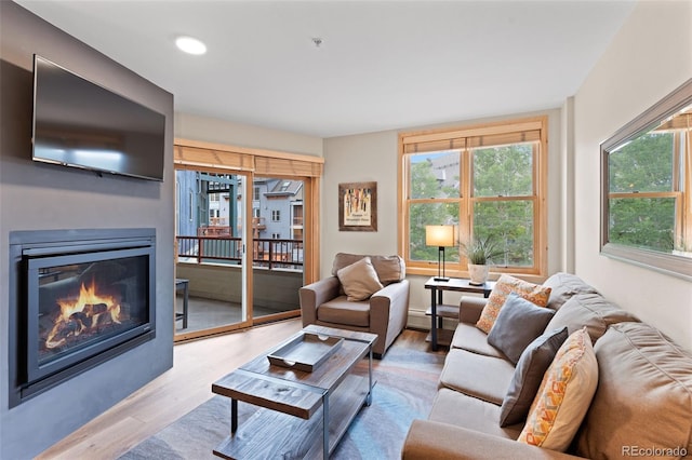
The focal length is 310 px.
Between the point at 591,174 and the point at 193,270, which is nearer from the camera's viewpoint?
the point at 591,174

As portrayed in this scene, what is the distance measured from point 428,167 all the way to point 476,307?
1.80 meters

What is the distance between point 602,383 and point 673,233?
0.71 meters

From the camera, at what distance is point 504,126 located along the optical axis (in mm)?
3330

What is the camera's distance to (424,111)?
3254 millimetres

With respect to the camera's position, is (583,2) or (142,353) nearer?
(583,2)

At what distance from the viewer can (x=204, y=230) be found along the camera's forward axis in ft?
13.9

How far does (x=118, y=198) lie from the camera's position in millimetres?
2229

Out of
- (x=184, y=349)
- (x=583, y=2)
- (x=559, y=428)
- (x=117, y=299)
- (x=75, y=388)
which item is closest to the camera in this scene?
(x=559, y=428)

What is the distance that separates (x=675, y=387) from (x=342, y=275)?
2779 mm

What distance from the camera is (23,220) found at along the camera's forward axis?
1.68m

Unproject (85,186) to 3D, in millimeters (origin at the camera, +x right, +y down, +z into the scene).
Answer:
(-1665, -280, 2004)

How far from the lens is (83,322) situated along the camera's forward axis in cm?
203

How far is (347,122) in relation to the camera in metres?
3.63

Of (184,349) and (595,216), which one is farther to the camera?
(184,349)

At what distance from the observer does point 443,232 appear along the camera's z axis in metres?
3.28

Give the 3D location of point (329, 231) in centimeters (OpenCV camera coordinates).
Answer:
(-23, 2, 434)

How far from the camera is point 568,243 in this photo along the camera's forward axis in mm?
2834

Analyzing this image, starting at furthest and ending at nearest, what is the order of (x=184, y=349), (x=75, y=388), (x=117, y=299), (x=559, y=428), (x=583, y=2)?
(x=184, y=349) → (x=117, y=299) → (x=75, y=388) → (x=583, y=2) → (x=559, y=428)

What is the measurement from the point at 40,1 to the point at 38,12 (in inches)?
4.9

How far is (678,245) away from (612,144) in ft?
2.94

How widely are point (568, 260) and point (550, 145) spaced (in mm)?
1182

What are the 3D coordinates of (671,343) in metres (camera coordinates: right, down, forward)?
(1.26, 0.44, 1.21)
